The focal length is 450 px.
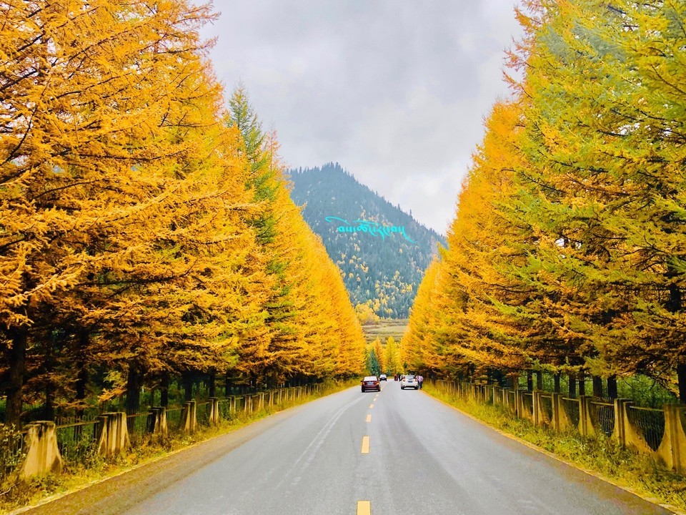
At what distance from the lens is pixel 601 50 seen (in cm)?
908

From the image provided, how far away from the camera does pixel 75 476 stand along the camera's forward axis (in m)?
7.93

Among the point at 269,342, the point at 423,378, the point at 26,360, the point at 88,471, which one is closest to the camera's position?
the point at 88,471

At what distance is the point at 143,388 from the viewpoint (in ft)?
76.0

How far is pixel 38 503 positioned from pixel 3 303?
3035 mm

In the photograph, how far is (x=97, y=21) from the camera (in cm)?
702

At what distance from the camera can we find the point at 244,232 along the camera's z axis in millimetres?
12906

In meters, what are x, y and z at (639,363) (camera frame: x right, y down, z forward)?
(5.42, 1.93, 8.20)

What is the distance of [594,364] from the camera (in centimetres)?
891

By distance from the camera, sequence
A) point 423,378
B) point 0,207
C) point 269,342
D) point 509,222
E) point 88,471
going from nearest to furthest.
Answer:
point 0,207, point 88,471, point 509,222, point 269,342, point 423,378

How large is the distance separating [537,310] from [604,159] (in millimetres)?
6888

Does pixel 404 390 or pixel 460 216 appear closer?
pixel 460 216

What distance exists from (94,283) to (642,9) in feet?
36.0

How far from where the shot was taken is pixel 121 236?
26.1 feet

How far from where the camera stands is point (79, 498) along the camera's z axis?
6.64 meters

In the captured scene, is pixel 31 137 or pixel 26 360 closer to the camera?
pixel 31 137

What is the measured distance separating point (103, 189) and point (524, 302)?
13704mm

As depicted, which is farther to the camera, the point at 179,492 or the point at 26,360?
the point at 26,360

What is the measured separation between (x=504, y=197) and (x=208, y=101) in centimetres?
968

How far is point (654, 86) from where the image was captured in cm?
634

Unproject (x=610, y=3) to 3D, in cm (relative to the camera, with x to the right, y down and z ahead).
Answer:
(565, -536, 946)

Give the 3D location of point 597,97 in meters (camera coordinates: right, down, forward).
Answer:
(4.47, -2.81, 7.87)

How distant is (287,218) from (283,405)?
11.6m
